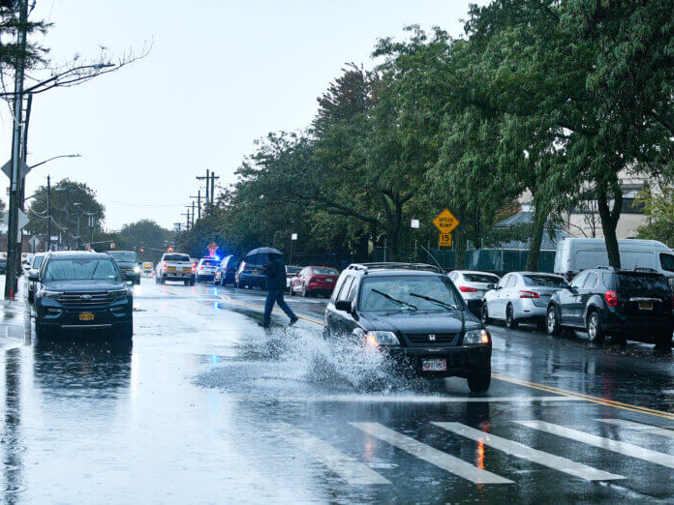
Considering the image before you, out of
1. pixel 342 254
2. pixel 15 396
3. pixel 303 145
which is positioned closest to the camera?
pixel 15 396

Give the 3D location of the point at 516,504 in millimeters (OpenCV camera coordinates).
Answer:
(1199, 1684, 6583)

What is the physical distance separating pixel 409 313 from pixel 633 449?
4530 mm

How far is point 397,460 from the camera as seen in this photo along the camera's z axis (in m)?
8.09

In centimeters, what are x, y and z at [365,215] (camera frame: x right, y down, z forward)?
(154, -202, 5331)

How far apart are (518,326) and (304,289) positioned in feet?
63.9

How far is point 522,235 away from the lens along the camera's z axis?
61.4 meters

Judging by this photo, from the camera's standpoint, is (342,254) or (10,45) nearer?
(10,45)

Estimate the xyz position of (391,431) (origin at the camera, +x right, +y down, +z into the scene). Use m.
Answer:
(0.52, 1.72, 9.43)

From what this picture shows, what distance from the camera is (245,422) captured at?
32.3 feet

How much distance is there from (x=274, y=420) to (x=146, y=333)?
456 inches

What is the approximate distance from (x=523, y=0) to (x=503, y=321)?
38.0 ft

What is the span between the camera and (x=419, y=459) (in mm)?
8141

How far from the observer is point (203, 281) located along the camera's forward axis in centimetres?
7199

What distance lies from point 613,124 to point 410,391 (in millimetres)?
12337

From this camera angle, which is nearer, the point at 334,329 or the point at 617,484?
the point at 617,484

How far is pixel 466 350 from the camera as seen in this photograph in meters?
12.0

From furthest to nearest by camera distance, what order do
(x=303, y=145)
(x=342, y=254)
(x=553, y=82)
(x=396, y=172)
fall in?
(x=342, y=254)
(x=303, y=145)
(x=396, y=172)
(x=553, y=82)

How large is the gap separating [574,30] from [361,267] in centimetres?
1110

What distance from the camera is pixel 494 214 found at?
35.0m

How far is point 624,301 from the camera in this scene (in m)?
21.3

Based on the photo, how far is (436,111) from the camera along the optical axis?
97.3 feet

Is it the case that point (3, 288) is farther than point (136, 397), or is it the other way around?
point (3, 288)
